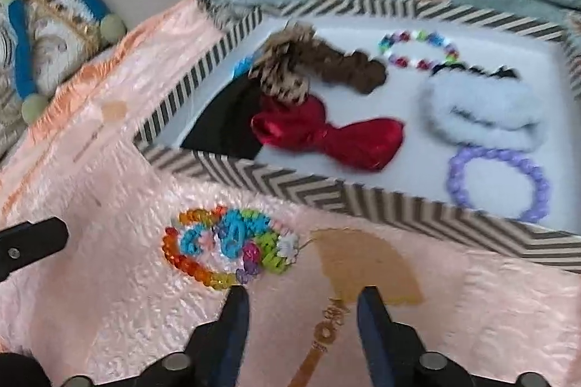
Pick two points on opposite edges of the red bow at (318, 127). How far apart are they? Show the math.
Physical span ≈ 9.6 cm
Endpoints: (260, 112), (399, 148)
Span in pixels = √((399 - 260)² + (148 - 112)²) = 144 px
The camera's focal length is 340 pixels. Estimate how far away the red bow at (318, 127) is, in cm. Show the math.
Depth = focal length × physical span / span in pixels = 340 × 9.6 / 144 = 22.7 cm
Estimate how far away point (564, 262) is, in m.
0.14
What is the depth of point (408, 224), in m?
0.18
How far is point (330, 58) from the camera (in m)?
0.26
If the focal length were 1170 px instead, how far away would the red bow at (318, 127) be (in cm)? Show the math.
Depth = focal length × physical span / span in pixels = 1170 × 9.6 / 144 = 78.0 cm
